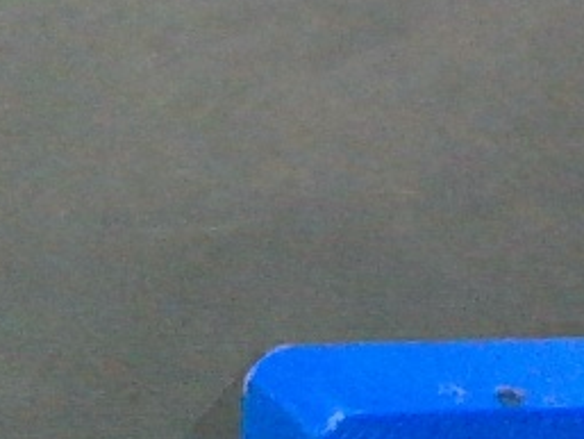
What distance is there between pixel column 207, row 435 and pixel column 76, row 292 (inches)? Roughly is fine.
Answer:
15 in
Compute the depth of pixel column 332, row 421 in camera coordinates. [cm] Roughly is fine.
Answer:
6 cm
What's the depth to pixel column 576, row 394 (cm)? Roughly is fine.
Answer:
6 cm
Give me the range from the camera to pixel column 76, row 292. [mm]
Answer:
449 mm
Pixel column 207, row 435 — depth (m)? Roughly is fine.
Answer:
0.08 m
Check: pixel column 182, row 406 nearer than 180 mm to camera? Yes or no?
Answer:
no
